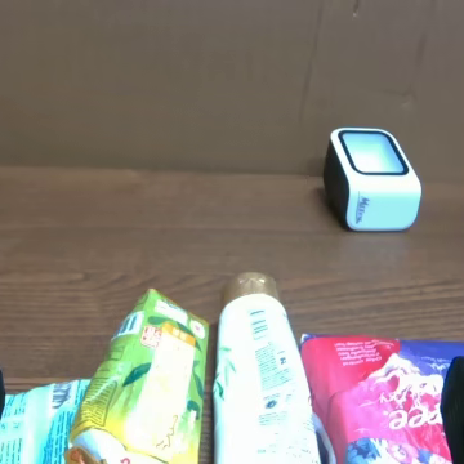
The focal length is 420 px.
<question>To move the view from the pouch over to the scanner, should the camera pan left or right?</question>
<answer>Right.</answer>
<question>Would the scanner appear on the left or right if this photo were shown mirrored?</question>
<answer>Left.</answer>
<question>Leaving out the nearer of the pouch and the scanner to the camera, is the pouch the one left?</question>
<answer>No.</answer>
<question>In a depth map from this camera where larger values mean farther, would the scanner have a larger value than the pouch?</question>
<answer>Yes.</answer>
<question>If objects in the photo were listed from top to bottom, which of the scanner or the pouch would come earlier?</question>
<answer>The scanner.</answer>
